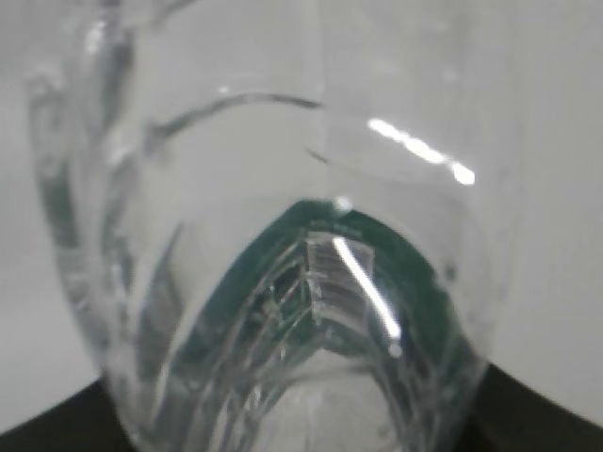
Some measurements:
Measure pixel <562, 234> to pixel <530, 15>, straight line. Measure in mm. A rough figure will do. Leave out the unit.
176
Distance from camera to pixel <530, 15>: does it exceed 800mm?
no
Give the depth of pixel <562, 234> relative to the camera. Measure in mm. A rough figure will do. Leave out the unit.
347
How far back from pixel <2, 275> is pixel <560, 340> along the optical axis, in mm? A rough figure will do. Leave out the unit.
64
How far away from the viewer does pixel <516, 326> sit, in mm? A rough figure will do. Leave out the unit.
345
